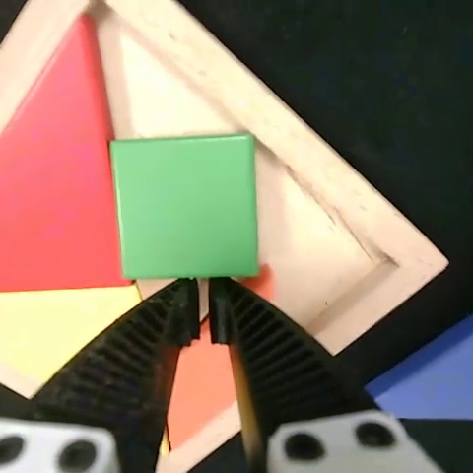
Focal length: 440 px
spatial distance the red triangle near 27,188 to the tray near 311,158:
7.3cm.
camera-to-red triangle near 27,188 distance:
11.5cm.
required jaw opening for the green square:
3.5cm.
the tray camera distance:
11.2cm.
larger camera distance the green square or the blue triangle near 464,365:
The blue triangle.
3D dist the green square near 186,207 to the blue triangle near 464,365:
9.5cm.
